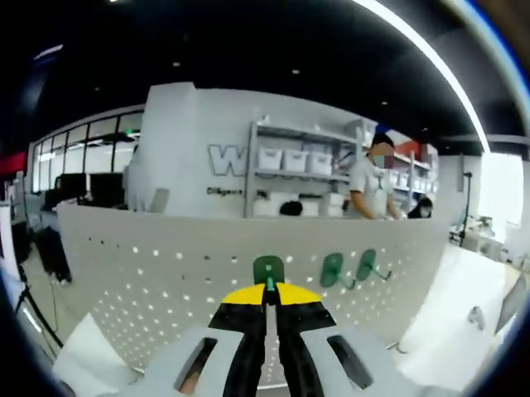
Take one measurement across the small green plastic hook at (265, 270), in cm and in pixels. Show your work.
Physical size ~ 2.5 cm
Edges: (252, 270), (284, 270)
Size in pixels = 284 - 252 = 32 px
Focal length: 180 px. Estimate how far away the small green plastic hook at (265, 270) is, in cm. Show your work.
Depth = focal length * physical size / size in pixels = 180 * 2.5 / 32 = 14.1 cm
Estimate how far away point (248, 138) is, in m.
2.51
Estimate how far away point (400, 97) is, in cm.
195.2
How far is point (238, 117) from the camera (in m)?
2.43
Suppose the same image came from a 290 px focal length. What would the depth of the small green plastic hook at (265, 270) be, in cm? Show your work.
Depth = focal length * physical size / size in pixels = 290 * 2.5 / 32 = 22.7 cm
